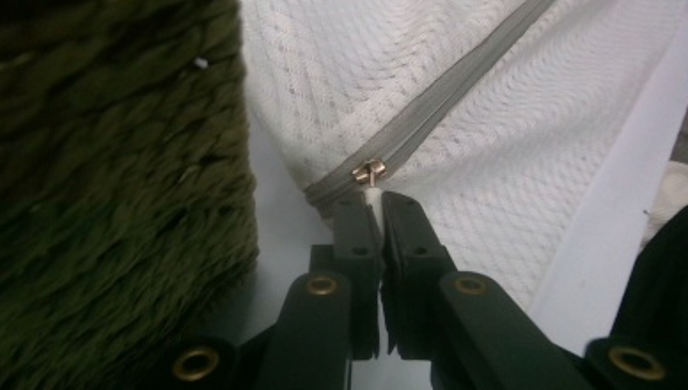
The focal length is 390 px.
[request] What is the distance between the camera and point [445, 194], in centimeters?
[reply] 13.8 centimeters
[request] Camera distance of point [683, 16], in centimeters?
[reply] 27.8 centimeters
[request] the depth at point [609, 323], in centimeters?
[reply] 14.3 centimeters
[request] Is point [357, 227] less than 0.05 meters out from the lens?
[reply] nope
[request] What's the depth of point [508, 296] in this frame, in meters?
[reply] 0.066 meters
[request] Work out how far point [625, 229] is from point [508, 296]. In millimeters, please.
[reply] 139 millimeters
